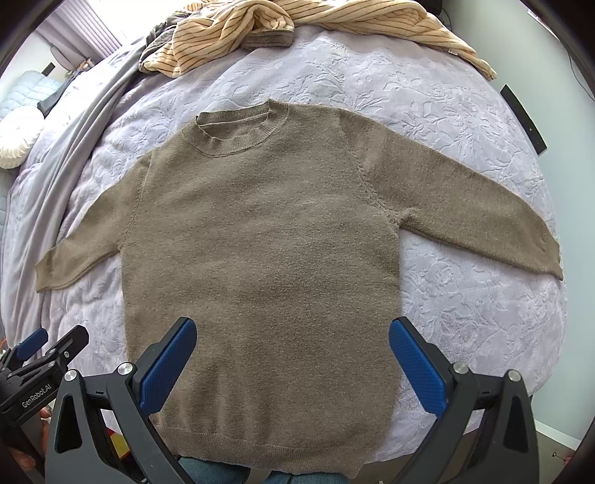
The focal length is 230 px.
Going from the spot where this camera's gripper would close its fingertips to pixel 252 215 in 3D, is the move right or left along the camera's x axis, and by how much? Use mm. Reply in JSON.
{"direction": "left", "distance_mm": 52}

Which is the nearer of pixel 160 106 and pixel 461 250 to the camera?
pixel 461 250

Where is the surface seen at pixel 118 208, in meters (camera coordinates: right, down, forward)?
(-0.318, -0.082, 0.324)

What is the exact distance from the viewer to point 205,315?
0.267 metres

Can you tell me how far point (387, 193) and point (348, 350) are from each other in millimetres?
202

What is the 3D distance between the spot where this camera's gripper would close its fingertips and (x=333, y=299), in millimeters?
133

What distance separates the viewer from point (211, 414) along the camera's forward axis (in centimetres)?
23.1

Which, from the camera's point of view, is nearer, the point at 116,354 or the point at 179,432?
the point at 179,432

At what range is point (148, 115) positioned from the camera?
1.177 feet

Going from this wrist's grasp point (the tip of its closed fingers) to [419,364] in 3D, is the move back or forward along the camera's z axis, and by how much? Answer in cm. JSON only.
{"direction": "back", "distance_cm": 5.4}

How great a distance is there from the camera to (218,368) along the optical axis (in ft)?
0.814

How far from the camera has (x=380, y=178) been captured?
0.909ft

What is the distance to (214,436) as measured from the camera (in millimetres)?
221

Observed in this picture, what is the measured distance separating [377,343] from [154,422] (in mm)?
348

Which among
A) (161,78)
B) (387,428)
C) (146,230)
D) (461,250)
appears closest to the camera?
(387,428)

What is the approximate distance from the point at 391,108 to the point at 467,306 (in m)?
0.313

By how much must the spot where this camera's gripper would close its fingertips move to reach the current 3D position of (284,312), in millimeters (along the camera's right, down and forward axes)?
(-10, 32, 127)

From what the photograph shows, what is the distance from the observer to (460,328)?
8.90 inches

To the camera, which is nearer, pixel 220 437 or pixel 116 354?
pixel 220 437

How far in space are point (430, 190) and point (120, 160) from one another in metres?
0.574

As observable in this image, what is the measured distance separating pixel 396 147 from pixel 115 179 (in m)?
0.519

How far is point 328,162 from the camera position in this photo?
0.289 meters

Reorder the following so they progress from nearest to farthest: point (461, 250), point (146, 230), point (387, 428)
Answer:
point (387, 428)
point (461, 250)
point (146, 230)

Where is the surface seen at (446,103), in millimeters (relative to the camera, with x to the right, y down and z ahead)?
(274, -266, 270)

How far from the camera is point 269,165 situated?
29.6 cm

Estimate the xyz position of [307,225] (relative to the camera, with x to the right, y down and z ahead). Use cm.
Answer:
(1.8, -3.3, 27.5)

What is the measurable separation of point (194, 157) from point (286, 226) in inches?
7.50
